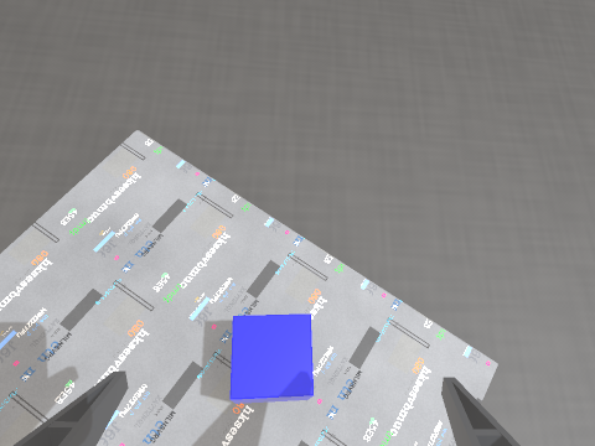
The book has a depth from the camera of nineteen centimetres.
Reaching the point at 97,150 means the fingers travel eleven centimetres left, three centimetres up and fifteen centimetres forward.
Along the gripper's pointing direction, the cube lies ahead of the fingertips by five centimetres.
Your fingertips get to the point at 583,73 if you move the hand nineteen centimetres right, seven centimetres up and twenty-four centimetres forward.
